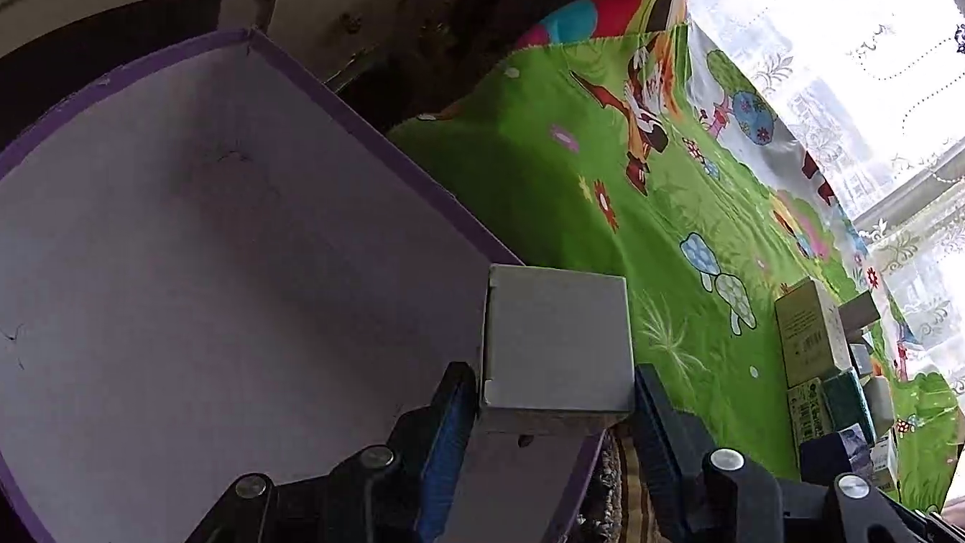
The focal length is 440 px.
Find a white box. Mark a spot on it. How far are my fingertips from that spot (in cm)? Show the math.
Where the fingertips would meet: at (547, 373), depth: about 13.1 cm
White box: at (555, 344), depth: about 11.1 cm
Ahead = object depth - fingertip depth = 11.1 - 13.1 = -2.0 cm
Right of the fingertips: about 0.2 cm
Down from the fingertips: about -1.3 cm
Straight-line distance = sqrt(ahead^2 + right^2 + down^2) = sqrt((-2.0)^2 + 0.2^2 + (-1.3)^2) = 2.4 cm
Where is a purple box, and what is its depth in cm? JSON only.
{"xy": [197, 263], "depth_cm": 22.0}
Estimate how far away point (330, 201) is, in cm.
27.4
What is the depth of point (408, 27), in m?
0.491
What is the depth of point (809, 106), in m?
0.666
